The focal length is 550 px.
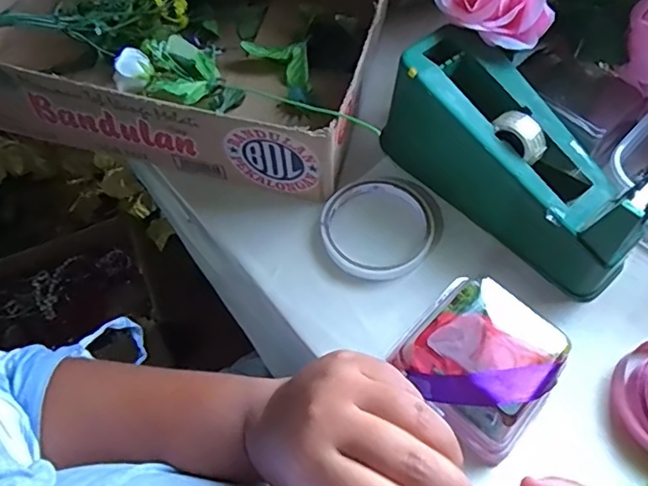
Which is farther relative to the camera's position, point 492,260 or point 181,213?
point 181,213

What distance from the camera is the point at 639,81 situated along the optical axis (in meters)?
0.429

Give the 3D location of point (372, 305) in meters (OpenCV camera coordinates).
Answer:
(0.036, 0.046, 0.409)

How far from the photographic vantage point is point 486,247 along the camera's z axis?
435mm

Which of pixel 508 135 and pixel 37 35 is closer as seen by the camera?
pixel 508 135

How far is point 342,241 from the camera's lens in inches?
16.95

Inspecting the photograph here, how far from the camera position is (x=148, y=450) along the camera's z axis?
31.9cm

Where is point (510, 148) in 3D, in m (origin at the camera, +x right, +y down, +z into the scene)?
(0.132, -0.066, 0.383)

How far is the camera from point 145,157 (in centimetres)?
46.9

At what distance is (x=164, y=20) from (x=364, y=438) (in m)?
0.431

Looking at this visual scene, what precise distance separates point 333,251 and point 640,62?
28.1 cm

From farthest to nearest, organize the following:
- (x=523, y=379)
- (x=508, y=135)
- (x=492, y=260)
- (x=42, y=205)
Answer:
(x=42, y=205)
(x=492, y=260)
(x=508, y=135)
(x=523, y=379)

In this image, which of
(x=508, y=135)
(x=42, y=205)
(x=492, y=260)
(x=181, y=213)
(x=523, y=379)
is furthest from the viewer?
(x=42, y=205)

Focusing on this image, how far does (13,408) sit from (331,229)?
24.0 cm

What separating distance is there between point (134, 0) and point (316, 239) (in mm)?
276

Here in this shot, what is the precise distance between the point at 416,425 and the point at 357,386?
31 mm

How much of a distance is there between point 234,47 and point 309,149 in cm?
21.4

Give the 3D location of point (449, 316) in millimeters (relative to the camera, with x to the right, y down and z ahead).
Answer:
(81, 48, 357)

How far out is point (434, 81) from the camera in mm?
387

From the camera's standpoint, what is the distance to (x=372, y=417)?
0.800ft

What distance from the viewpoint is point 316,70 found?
0.497 m

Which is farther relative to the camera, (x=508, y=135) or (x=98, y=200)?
(x=98, y=200)

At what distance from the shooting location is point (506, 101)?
39.3 centimetres
